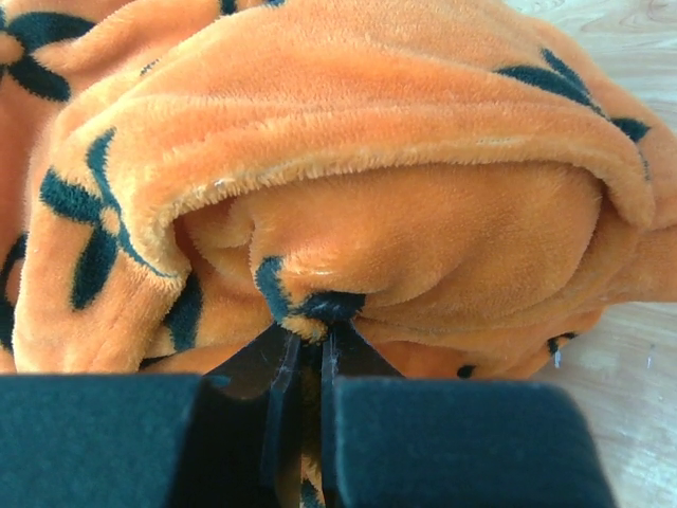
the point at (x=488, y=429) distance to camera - 0.032 meters
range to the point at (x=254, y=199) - 0.098 meters
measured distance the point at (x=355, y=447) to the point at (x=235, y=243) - 0.081 meters
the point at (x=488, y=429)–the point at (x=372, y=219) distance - 0.070 meters
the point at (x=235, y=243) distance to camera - 0.105 meters
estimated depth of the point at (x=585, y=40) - 0.309 meters
